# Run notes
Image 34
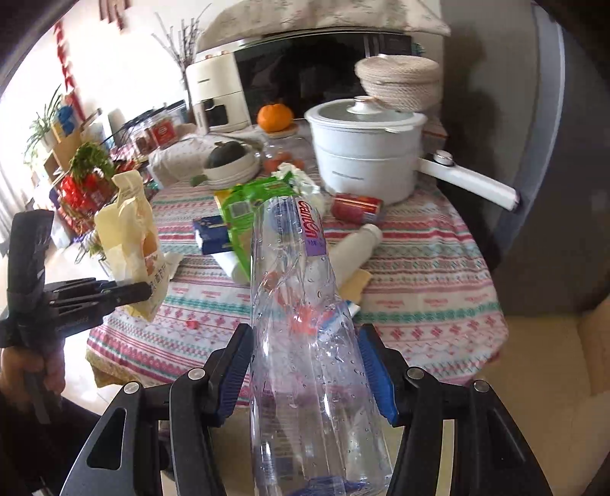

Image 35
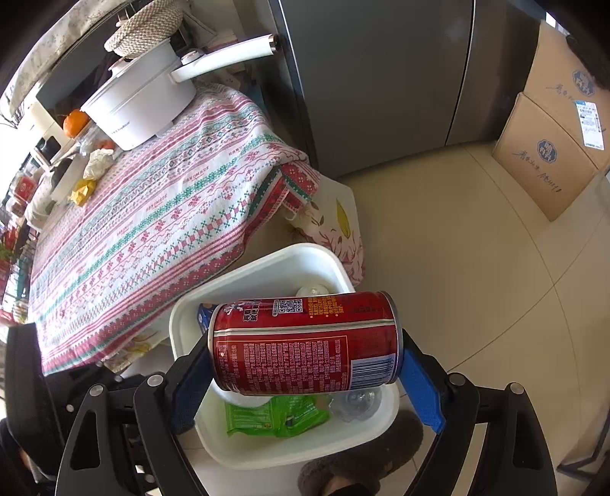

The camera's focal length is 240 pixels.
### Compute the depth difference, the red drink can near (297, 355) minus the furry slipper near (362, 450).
about -0.210 m

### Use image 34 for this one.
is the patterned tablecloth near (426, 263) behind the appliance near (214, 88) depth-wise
no

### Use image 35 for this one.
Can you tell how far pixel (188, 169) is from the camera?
about 0.271 m

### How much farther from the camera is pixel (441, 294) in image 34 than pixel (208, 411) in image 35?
0.075 m

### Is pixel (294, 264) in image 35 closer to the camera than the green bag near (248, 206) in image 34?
yes

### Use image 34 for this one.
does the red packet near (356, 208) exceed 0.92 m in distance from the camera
no

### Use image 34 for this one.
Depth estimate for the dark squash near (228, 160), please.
about 0.532 m

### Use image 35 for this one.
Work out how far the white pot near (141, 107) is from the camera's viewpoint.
about 0.267 m

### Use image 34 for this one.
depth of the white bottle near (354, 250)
about 0.333 m

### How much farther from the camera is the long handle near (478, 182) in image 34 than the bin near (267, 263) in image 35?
0.049 m

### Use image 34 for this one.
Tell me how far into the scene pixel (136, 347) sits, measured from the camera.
about 0.308 m

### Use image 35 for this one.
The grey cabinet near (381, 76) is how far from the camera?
about 0.310 m

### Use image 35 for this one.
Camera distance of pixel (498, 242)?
about 0.462 m

